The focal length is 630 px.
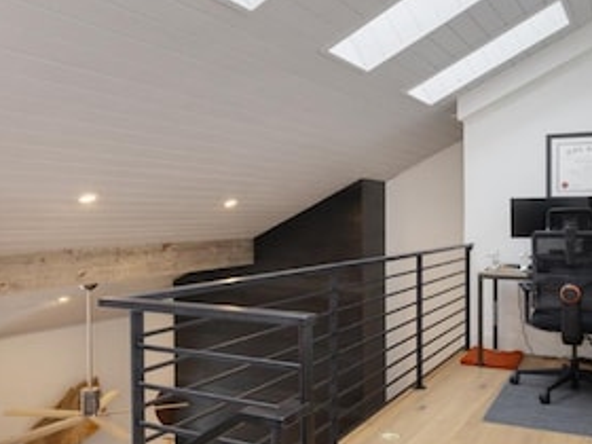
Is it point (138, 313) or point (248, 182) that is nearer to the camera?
point (138, 313)

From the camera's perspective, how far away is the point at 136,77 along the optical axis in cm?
290

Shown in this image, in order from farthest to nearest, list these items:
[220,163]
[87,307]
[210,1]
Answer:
[87,307] > [220,163] > [210,1]

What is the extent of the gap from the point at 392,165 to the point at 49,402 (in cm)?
398

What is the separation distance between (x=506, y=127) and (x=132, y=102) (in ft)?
10.1

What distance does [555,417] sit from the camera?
3394 millimetres

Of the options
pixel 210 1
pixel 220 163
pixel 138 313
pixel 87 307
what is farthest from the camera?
pixel 87 307

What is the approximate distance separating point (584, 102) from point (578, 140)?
29cm

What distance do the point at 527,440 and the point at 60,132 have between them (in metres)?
2.74

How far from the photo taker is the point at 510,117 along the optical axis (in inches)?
194

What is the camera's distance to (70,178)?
353 cm

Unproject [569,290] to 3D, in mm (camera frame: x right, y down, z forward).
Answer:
(1521, 382, 3476)

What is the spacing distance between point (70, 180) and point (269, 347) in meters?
3.44

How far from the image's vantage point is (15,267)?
4.13 m

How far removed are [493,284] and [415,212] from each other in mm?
1983

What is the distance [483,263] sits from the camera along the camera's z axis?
503cm

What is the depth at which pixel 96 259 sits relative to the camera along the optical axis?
15.7 ft

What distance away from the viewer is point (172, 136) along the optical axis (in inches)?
142

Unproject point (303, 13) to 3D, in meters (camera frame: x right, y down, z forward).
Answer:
(0.04, -1.01, 3.04)

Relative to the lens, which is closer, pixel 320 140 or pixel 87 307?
pixel 320 140

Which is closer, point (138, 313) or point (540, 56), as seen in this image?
point (138, 313)

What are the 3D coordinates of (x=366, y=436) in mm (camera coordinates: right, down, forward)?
(357, 1083, 3155)

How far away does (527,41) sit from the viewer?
15.0 ft
